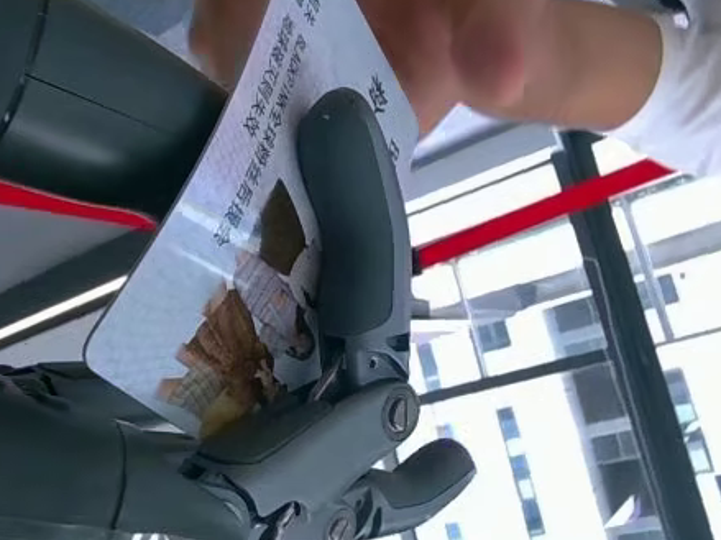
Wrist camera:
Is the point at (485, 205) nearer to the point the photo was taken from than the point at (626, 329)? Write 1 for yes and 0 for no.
0

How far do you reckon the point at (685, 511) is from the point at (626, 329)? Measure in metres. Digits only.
0.66

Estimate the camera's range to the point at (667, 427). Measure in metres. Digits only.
2.53

